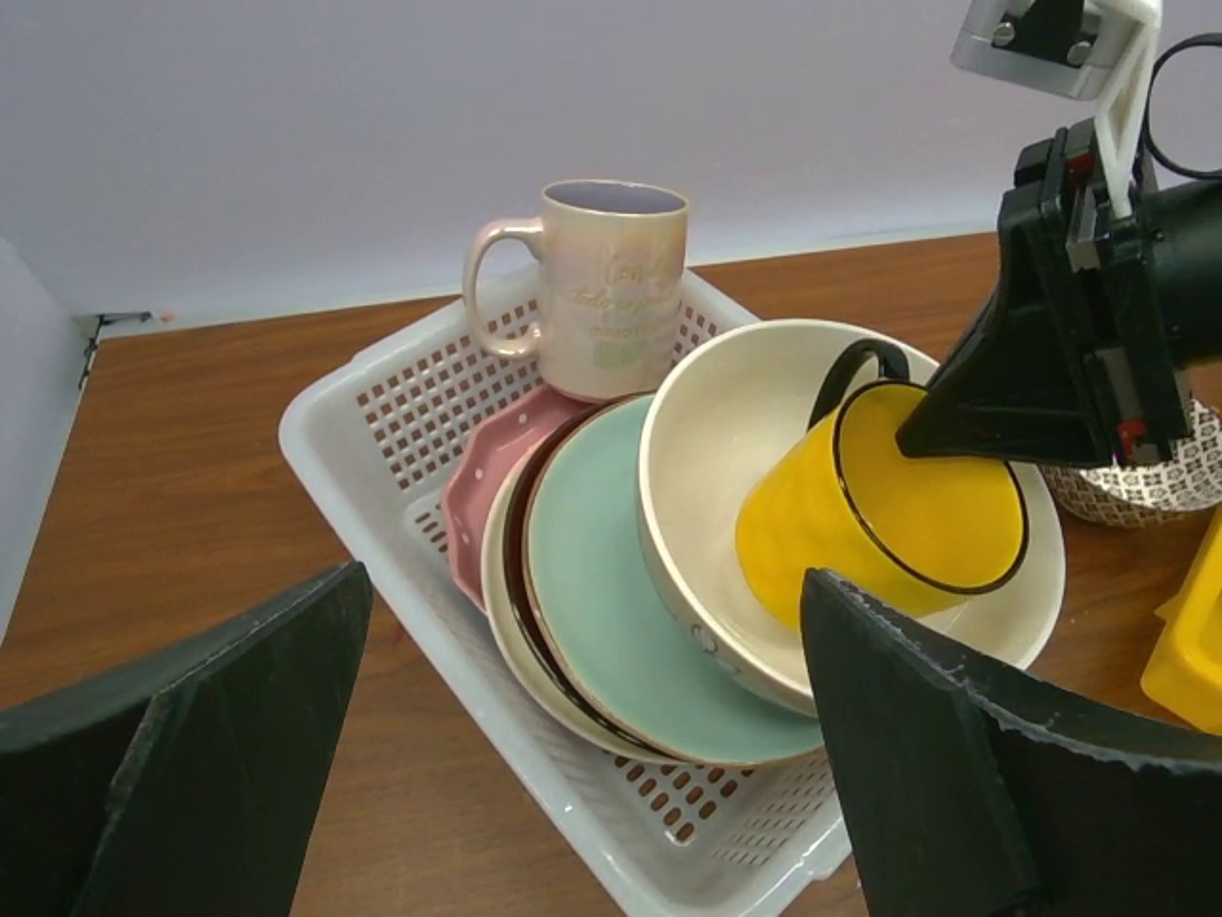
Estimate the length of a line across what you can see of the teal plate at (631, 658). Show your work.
Real size ≈ 16.8 cm
Edges: (561, 445), (726, 764)
Size in the image = sqrt((726 - 561)^2 + (764 - 445)^2) = 359 px
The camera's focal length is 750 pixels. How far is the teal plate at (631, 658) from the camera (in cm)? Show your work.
Depth = focal length * real size / size in the image = 750 * 16.8 / 359 = 35.1 cm
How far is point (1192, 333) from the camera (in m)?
0.213
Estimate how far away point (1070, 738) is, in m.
0.070
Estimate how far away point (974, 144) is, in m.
0.644
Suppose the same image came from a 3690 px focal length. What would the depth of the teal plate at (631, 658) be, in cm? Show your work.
Depth = focal length * real size / size in the image = 3690 * 16.8 / 359 = 172.7 cm
